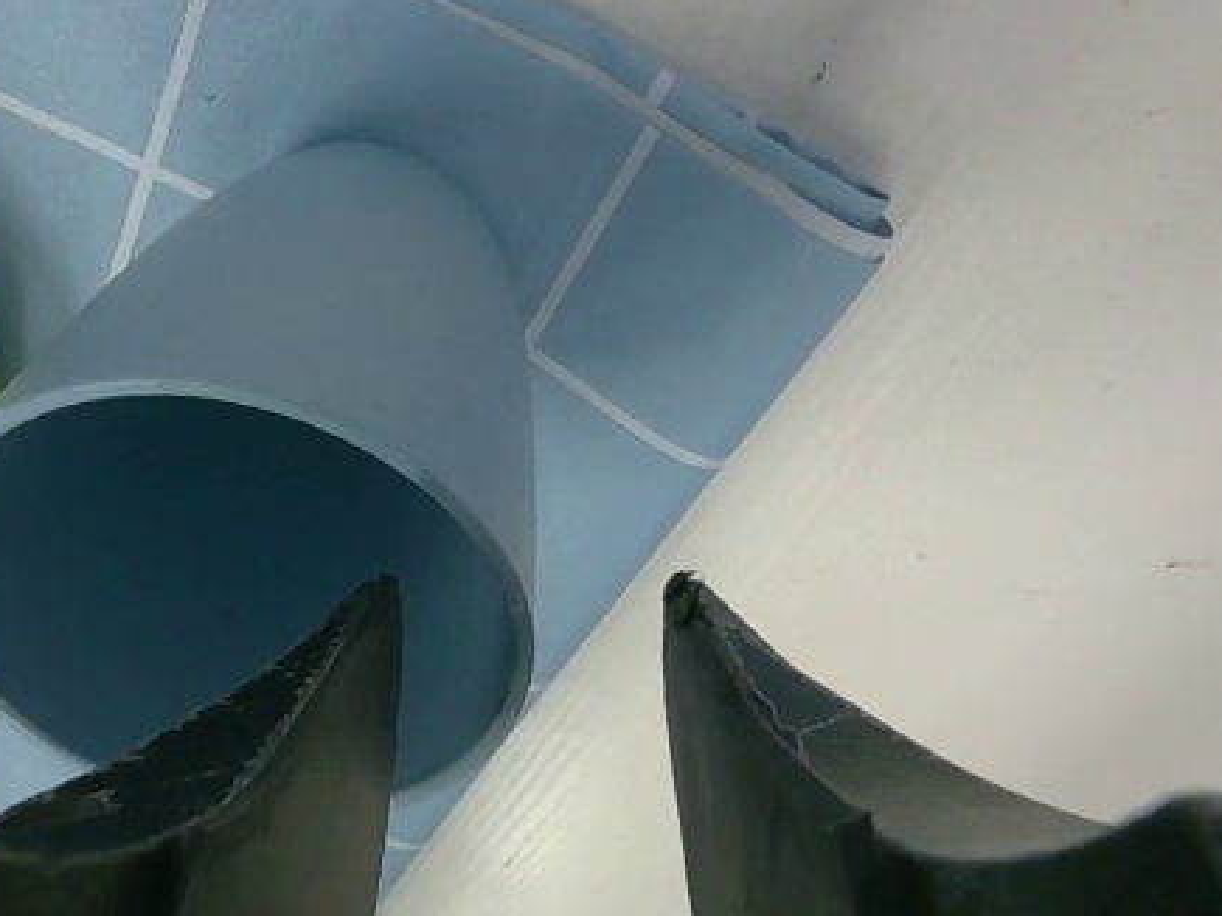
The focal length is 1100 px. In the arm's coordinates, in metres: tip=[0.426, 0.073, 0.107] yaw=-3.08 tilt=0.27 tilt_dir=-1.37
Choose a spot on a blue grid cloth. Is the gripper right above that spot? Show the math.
Blue grid cloth: at (80, 4)
Going straight down, the gripper lands at: (531, 594)
Gap right in the picture ≈ -0.084 m
Gap up in the picture ≈ 0.055 m
Picture right, in the arm's axes = (cos(yaw), sin(yaw)) = (cos(-3.08), sin(-3.08)) = (-0.998, -0.062)
Picture up, in the arm's axes = (-sin(yaw), cos(yaw)) = (0.062, -0.998)
Move = gap right × picture right + gap up × picture up = -0.084 × (-0.998, -0.062) + 0.055 × (0.062, -0.998) = (0.087, -0.050) m
Target = tip + move = (0.426, 0.073) + (0.087, -0.050) = (0.513, 0.023) m
Length of the move = √(0.087² + (-0.050)²) = 0.100 m
Lined up (within 0.02 m)? 0.100 ≥ 0.02, so no
